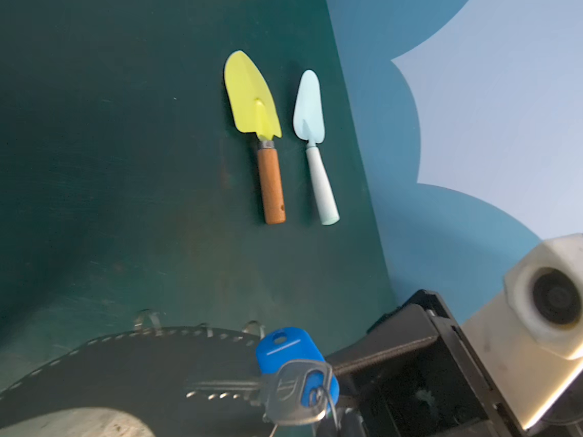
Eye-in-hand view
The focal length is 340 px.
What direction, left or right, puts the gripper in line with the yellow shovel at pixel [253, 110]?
left
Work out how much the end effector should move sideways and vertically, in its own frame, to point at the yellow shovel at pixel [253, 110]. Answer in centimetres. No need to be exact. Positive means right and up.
-9, 3
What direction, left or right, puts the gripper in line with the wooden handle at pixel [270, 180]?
left
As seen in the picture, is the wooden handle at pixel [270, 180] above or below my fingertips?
above
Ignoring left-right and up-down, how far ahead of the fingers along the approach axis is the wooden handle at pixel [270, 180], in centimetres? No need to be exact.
31
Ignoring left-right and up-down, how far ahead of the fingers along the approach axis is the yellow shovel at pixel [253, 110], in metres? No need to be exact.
0.34
